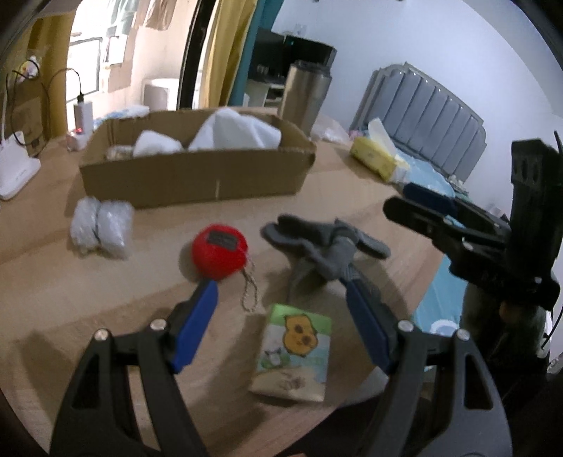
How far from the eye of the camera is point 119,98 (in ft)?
4.988

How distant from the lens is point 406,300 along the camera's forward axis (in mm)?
203

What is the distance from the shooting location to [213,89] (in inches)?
32.67

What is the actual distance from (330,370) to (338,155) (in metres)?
0.401

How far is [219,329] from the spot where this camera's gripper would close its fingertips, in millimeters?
61

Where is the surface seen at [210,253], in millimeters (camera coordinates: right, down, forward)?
(-52, 20, 156)

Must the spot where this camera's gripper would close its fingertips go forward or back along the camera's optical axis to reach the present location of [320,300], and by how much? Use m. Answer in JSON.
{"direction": "forward", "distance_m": 0.051}

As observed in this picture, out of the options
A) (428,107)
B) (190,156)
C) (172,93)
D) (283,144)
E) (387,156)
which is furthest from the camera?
(172,93)

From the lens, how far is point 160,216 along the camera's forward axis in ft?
0.653

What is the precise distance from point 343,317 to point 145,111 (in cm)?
50.3

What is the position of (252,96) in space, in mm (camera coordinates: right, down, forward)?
(-167, -799, 1140)

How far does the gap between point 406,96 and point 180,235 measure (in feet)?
7.442

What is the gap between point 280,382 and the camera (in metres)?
0.105

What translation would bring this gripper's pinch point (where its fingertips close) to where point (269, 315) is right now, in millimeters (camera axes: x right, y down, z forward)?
(-7, 26, 9)

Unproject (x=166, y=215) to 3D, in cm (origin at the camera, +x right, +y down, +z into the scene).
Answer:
(-11.8, -1.2, 20.1)

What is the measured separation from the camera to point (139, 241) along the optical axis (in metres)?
0.171

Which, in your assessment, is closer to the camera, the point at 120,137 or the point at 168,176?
the point at 168,176

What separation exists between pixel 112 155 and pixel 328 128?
42.5 cm

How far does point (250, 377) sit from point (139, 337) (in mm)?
92

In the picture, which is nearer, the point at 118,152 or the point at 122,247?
the point at 122,247

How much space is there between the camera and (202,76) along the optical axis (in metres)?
0.864

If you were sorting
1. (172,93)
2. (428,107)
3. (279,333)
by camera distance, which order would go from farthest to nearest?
(172,93) > (428,107) > (279,333)

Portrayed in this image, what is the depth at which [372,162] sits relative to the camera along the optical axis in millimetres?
405

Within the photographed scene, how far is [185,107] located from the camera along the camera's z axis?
1083mm

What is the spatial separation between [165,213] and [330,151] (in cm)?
35.6

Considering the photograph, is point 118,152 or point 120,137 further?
point 120,137

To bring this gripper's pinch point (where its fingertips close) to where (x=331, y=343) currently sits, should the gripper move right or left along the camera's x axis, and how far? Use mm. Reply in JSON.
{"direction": "right", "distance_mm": 42}
